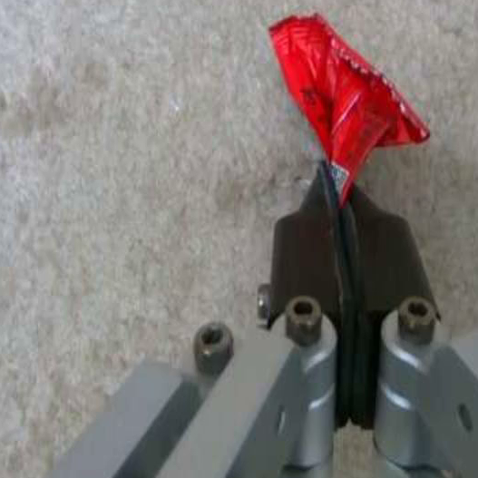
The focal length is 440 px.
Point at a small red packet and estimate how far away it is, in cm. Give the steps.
Pixel: (355, 110)
Edges: (305, 115), (386, 79)
Span in pixels = sqrt((386 - 305)^2 + (115 - 79)^2) = 89 px
Actual span ≈ 2.4 cm
Depth = focal length * actual span / span in pixels = 440 * 2.4 / 89 = 11.9 cm
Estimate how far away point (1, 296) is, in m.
0.148
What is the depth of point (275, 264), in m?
0.110
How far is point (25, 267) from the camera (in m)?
0.147
